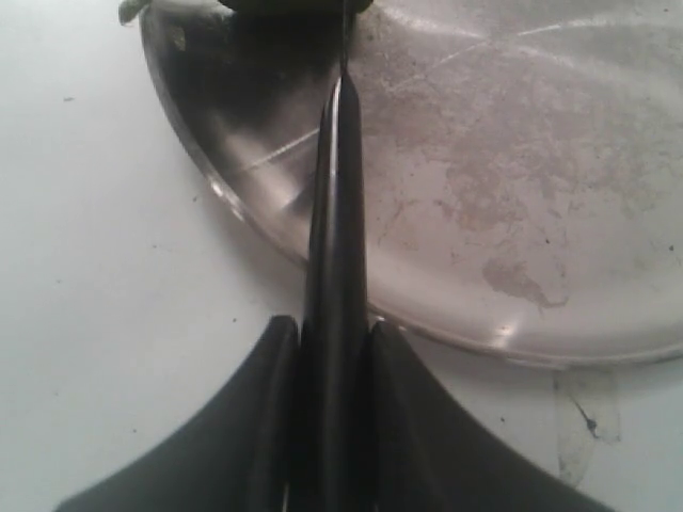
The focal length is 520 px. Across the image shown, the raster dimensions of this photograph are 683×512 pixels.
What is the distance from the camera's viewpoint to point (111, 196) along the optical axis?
0.17m

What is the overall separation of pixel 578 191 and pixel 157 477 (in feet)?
0.57

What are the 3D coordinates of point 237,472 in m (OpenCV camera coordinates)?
(-0.013, 0.029, 0.065)

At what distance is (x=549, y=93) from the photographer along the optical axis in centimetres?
20.7

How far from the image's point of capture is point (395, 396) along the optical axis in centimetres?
9.4

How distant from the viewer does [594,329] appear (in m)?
0.17

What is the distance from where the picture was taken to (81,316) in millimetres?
153

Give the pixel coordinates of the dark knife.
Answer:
(338,192)

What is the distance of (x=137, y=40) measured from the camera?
191 millimetres

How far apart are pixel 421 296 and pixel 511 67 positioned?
0.345ft

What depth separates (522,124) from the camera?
19.9 centimetres

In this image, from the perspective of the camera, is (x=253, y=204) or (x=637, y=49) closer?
(x=253, y=204)

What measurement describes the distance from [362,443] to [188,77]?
0.429 feet

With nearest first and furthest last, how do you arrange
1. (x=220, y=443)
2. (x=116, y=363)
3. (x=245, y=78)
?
(x=220, y=443)
(x=116, y=363)
(x=245, y=78)

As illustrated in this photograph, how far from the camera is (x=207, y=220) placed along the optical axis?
6.65 inches

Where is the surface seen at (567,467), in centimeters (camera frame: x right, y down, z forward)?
(6.6, 6.7, 15.5)

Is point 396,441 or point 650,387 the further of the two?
point 650,387

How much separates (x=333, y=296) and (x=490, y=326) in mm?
74
